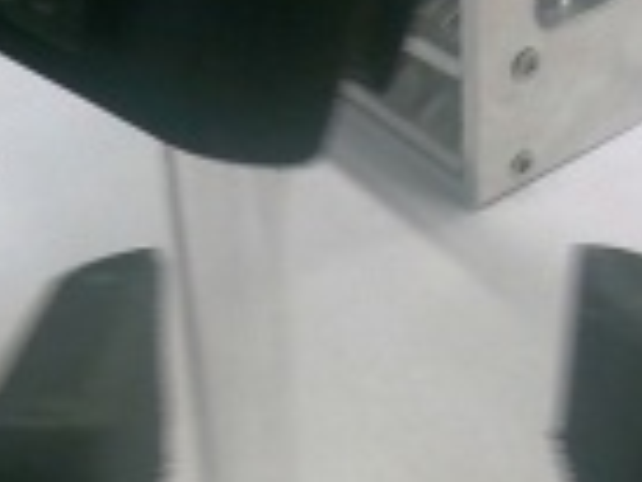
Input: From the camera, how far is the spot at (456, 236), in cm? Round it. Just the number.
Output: 28
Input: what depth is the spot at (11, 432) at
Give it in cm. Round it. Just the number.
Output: 8
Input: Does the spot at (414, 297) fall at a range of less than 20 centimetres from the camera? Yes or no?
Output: No
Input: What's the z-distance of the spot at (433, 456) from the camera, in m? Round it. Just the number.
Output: 0.22
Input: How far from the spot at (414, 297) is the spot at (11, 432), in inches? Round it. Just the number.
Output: 8
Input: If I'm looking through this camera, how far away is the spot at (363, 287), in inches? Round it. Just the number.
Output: 10
